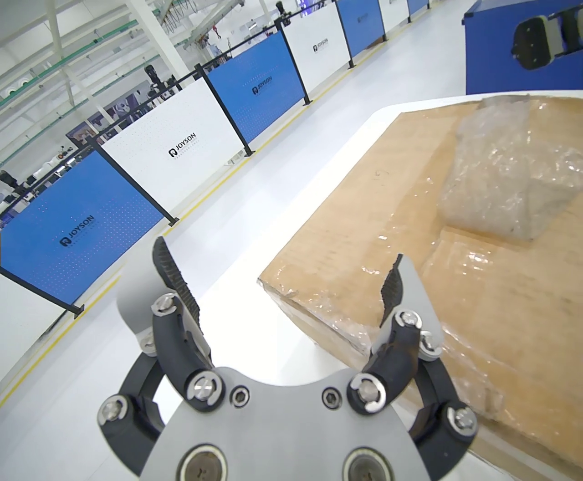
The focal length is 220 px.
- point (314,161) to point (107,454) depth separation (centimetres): 117
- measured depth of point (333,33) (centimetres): 340
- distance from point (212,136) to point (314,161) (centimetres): 141
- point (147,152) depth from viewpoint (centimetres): 230
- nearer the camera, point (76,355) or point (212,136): point (76,355)
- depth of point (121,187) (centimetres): 224
